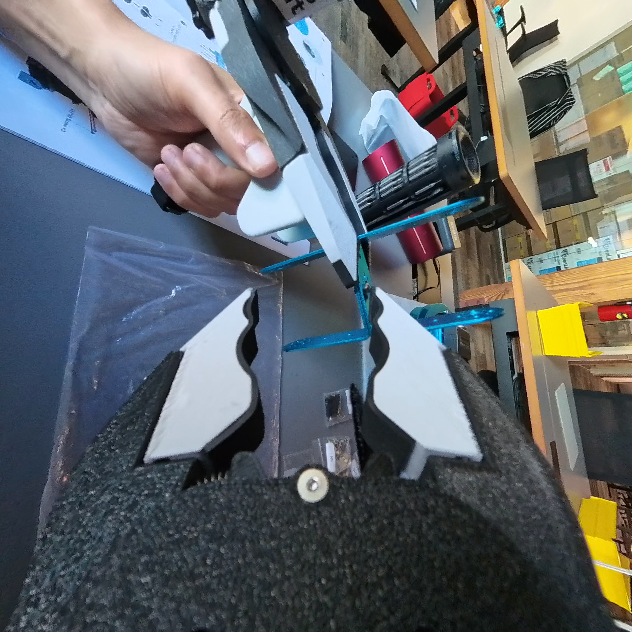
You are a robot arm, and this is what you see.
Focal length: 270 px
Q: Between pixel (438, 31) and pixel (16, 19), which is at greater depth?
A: pixel (438, 31)
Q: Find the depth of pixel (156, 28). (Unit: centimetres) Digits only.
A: 25.4
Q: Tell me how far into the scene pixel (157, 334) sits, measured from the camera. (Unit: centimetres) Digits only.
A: 22.2
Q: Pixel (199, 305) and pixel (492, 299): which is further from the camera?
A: pixel (492, 299)
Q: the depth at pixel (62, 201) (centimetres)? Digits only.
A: 19.6
